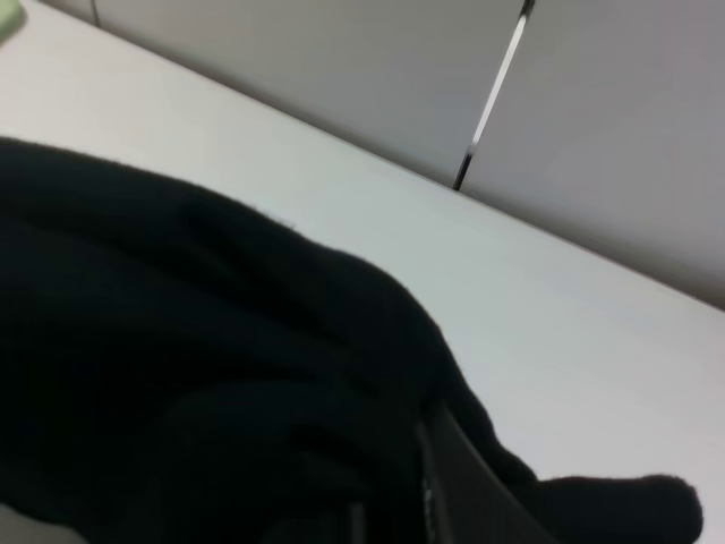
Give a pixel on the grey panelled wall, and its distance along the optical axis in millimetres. (340, 81), 647 mm
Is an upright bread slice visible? No.
